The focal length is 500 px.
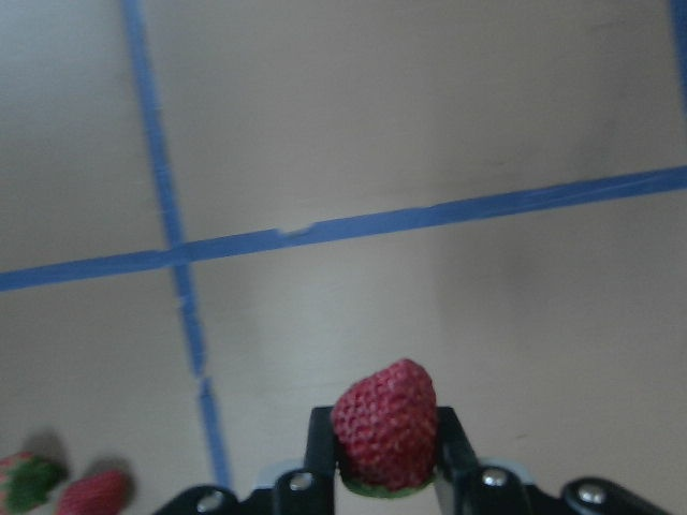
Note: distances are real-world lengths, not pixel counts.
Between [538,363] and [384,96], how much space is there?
0.462 ft

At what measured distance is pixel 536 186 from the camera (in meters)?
0.221

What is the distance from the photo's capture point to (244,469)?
254 mm

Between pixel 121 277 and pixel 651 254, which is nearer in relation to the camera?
pixel 651 254

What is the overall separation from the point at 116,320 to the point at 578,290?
0.225 metres

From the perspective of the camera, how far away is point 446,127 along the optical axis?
224 millimetres

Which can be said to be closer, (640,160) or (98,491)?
(640,160)

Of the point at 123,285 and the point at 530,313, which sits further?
the point at 123,285

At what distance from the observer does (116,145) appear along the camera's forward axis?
0.812 feet

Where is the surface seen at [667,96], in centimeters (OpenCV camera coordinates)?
(13.7, -7.0, 21.0)

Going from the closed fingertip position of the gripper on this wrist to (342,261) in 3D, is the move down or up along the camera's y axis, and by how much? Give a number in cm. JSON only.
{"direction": "up", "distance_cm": 5.7}

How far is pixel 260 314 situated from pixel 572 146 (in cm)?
16.3

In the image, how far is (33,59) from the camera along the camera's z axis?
9.83 inches

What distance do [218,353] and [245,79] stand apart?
13.4 centimetres

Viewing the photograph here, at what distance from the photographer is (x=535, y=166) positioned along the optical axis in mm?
220

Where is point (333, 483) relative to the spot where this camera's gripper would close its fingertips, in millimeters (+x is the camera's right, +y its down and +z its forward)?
(-15, -6, -46)

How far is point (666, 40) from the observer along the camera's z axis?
0.208 meters

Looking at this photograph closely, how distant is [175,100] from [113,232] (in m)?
0.073

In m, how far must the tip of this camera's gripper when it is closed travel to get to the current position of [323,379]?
0.086

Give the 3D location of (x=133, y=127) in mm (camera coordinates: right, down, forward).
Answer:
(-104, -65, 245)

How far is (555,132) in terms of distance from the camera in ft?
0.715

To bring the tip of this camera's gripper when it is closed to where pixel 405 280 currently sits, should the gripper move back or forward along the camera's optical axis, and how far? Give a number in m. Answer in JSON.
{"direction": "forward", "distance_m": 0.073}

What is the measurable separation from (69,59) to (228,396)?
0.611 feet

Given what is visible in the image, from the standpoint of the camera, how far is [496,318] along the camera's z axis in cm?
22.9

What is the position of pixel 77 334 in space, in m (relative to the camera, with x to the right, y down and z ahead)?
(-0.140, 0.039, 0.260)
